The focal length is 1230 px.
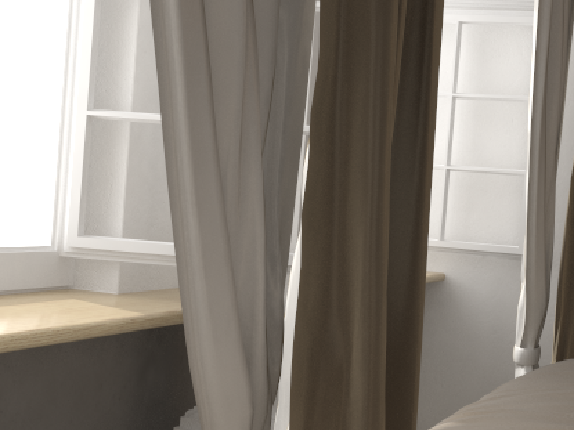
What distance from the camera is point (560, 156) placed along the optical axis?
4.50 meters

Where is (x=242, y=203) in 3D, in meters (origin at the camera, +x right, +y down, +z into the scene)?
(-0.06, -0.01, 1.58)

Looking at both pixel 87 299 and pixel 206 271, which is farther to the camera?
pixel 87 299

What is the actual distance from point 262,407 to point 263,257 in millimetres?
225

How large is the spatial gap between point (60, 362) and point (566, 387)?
5.14 feet

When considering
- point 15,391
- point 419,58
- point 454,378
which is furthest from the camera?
point 454,378

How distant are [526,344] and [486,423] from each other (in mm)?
3031

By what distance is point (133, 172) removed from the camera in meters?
2.81

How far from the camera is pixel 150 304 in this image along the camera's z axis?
260 cm

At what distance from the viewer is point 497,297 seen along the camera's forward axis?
4.59m

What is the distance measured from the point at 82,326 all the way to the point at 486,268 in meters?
2.67

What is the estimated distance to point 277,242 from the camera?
1.76 meters

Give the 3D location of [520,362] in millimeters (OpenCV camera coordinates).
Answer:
(758, 480, 3946)

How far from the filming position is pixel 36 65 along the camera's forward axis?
108 inches

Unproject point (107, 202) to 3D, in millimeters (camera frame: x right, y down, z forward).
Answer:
(-407, -28, 2800)

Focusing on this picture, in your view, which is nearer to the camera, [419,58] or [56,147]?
[419,58]

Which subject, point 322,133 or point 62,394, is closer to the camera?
point 322,133

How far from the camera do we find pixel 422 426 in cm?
468

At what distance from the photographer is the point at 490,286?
4597mm

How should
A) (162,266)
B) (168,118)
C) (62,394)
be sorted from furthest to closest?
1. (162,266)
2. (62,394)
3. (168,118)

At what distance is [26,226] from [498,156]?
230cm

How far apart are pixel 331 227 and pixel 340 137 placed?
124mm

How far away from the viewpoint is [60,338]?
2.11 meters
